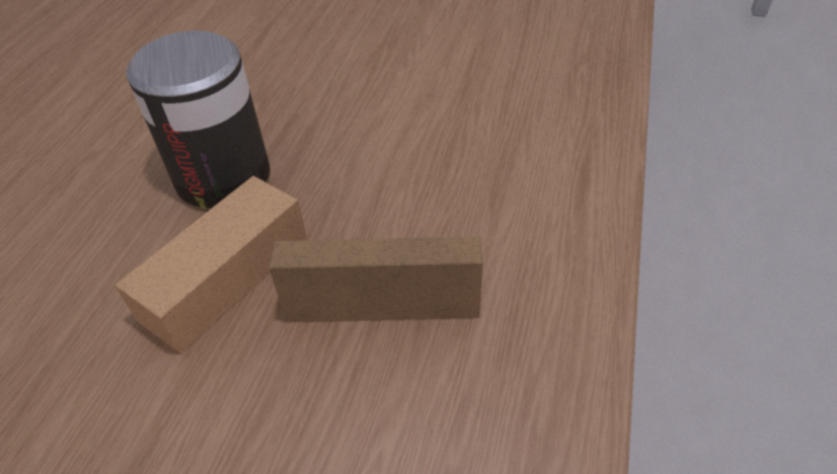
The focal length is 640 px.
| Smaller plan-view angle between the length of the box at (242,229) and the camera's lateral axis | 54 degrees |
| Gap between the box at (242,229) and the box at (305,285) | 0.026 meters |
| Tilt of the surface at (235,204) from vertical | 90 degrees |
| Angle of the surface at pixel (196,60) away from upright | 90 degrees |
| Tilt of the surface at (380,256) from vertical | 90 degrees |
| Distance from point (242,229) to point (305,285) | 0.065 meters |
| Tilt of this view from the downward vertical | 42 degrees |
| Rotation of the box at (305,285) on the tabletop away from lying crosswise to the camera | 0 degrees |
